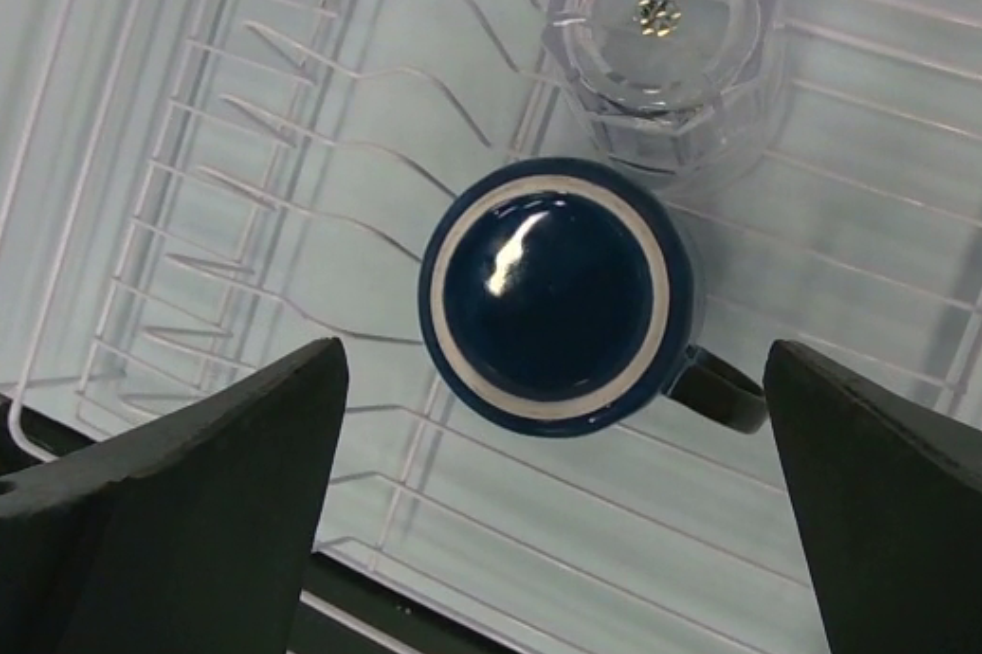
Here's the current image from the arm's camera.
the depth move for the dish rack at (289, 55) to reach the dark blue handled mug, relative to the camera, is closer
Measured against the dark blue handled mug, the dish rack at (289, 55) falls to the left in the image.
Along the image's vertical axis, the dark blue handled mug is displaced from the dish rack at (289, 55) in this direction: down.
